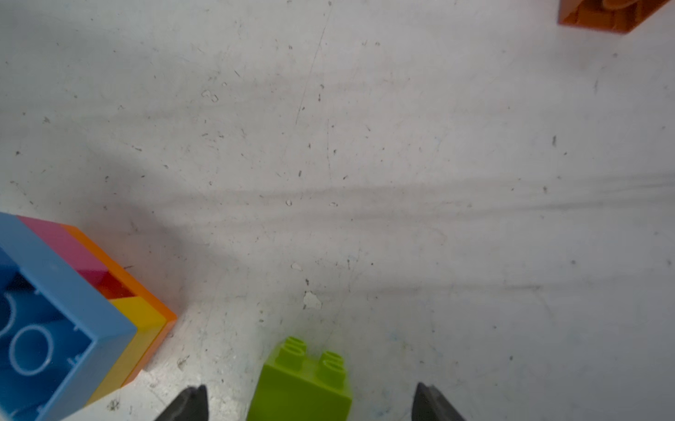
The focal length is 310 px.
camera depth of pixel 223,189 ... 141 millimeters
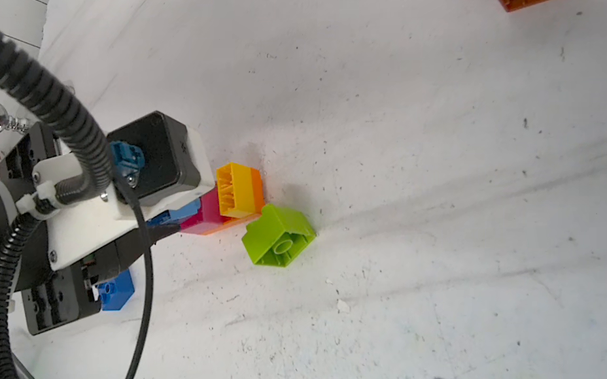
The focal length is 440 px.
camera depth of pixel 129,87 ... 462 millimeters
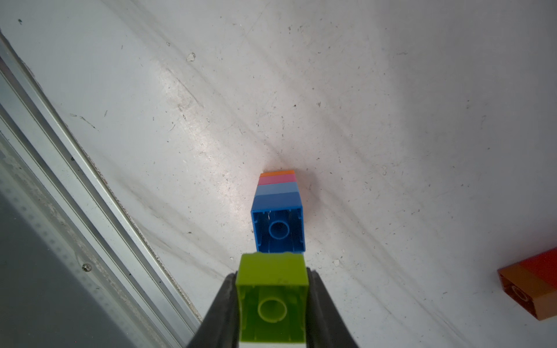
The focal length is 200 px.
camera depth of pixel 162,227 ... 206 millimeters
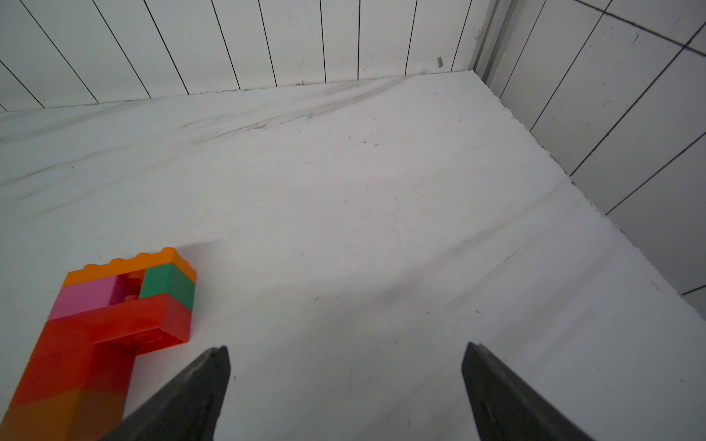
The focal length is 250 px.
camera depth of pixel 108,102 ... 358 millimeters
